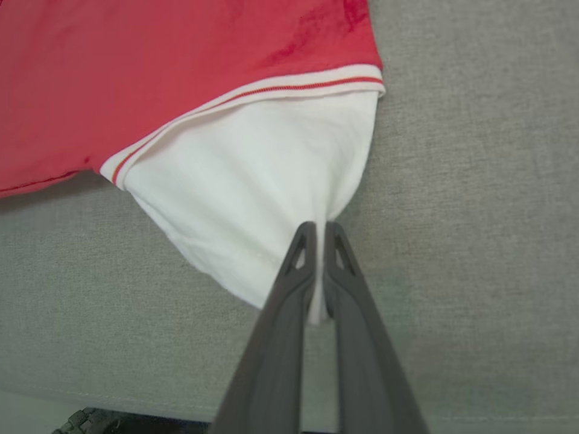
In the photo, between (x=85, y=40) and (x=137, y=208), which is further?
(x=85, y=40)

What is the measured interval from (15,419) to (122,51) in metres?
0.293

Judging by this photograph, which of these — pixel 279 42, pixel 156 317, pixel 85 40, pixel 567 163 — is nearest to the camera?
pixel 567 163

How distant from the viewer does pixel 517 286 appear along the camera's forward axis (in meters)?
0.125

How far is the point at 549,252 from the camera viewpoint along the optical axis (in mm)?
122

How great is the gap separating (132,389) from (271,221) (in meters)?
0.157

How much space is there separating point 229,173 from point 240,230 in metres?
0.029

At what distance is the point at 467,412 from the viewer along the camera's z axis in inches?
5.18

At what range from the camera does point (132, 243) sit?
202 mm

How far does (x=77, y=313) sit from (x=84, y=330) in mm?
13

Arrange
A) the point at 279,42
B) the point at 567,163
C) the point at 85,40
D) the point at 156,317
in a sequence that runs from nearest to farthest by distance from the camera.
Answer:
the point at 567,163, the point at 279,42, the point at 156,317, the point at 85,40

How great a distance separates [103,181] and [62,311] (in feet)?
0.316

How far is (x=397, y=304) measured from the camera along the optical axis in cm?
14.1

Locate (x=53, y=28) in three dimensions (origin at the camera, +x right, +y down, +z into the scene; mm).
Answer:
(-189, -151, 246)

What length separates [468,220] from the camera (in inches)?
5.27

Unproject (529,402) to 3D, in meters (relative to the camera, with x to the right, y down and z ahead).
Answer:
(0.111, 0.086, 0.122)

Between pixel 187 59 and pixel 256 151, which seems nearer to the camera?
pixel 256 151

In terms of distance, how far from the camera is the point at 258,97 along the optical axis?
0.154m

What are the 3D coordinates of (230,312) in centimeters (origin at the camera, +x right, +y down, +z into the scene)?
(-3.3, 5.4, 17.2)

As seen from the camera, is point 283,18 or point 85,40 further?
point 85,40

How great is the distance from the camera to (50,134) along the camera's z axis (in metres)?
0.239

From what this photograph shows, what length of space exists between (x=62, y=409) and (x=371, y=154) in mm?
278

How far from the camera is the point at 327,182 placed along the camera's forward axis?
126 millimetres
